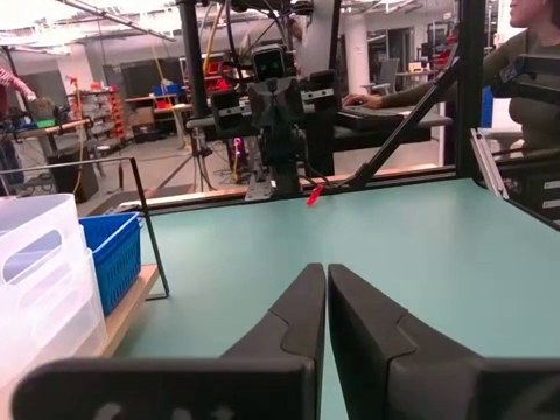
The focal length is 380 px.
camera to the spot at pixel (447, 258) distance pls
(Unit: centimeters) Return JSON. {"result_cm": 38.1}
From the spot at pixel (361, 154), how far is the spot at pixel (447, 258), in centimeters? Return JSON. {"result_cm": 38.0}
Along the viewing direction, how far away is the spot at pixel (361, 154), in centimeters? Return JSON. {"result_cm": 72.6}
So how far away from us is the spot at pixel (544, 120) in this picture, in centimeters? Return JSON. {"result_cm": 70.8}
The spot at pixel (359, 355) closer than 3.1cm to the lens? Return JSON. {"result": false}
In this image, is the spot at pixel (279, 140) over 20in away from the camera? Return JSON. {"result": true}
